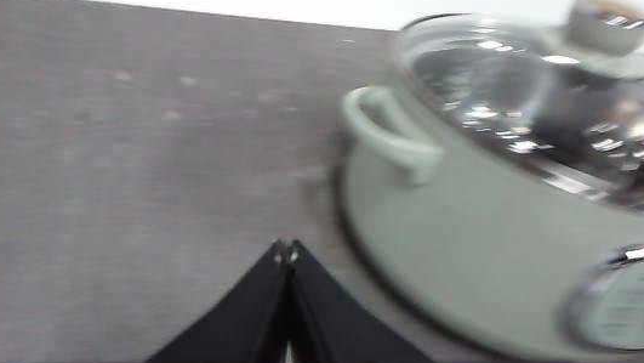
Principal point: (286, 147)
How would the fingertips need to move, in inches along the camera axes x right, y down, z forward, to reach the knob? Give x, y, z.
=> (7.3, -3.8, 7.4)
